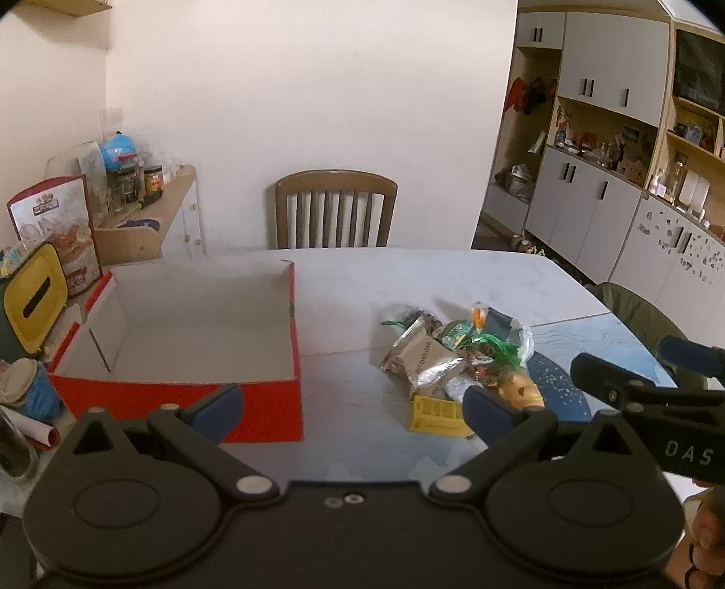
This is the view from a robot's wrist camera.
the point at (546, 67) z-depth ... 86.8 inches
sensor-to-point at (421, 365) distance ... 16.3 inches
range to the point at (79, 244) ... 18.3 inches
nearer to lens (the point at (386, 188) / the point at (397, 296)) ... the point at (397, 296)
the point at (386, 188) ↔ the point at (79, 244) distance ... 40.0 inches
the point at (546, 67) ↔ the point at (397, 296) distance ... 128.8 inches
